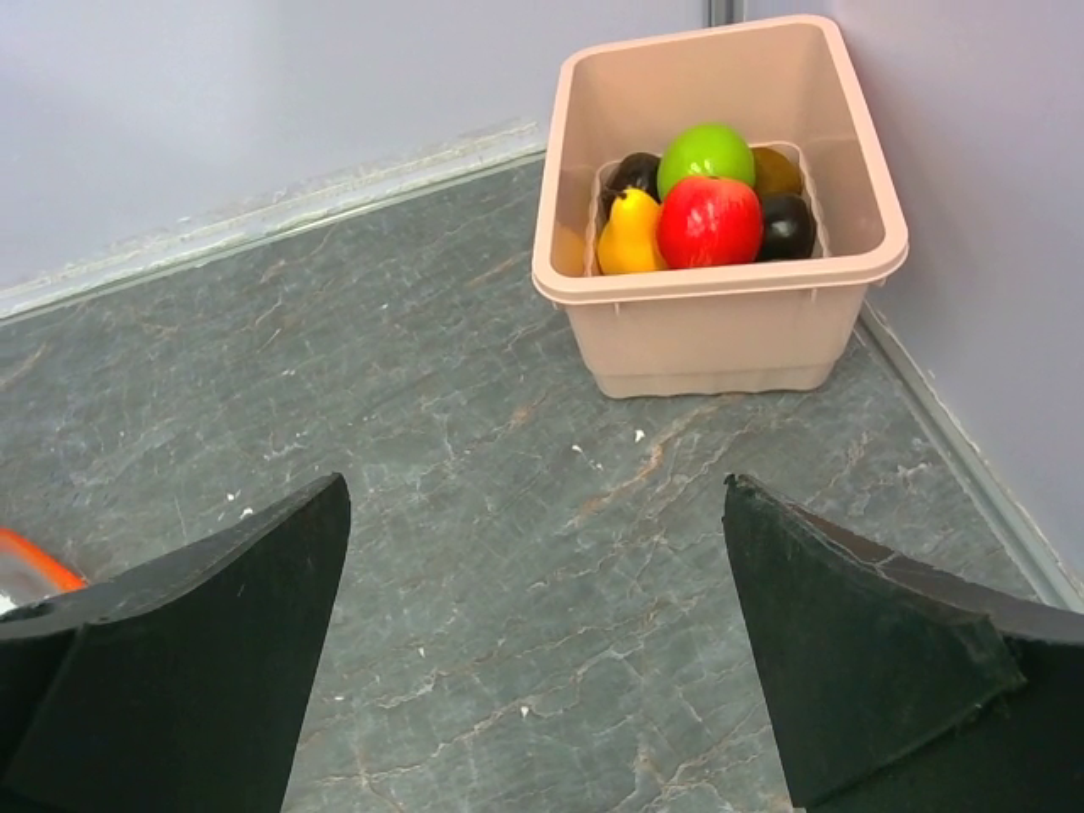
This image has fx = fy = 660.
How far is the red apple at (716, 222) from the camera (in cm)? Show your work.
Physical size ≈ 7.2 cm
Edges: (659, 222), (761, 222)
Size in the image = 761 − 659 = 102 px
Distance = focal length × physical size / size in the image = 660 × 7.2 / 102 = 46.6 cm
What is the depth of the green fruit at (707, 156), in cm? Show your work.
Physical size ≈ 7.0 cm
Edges: (661, 163), (750, 151)
Size in the image = √((750 − 661)² + (163 − 151)²) = 90 px
Distance = focal length × physical size / size in the image = 660 × 7.0 / 90 = 51.3 cm
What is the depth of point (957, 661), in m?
0.07
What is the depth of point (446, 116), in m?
0.72
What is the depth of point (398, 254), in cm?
67.4
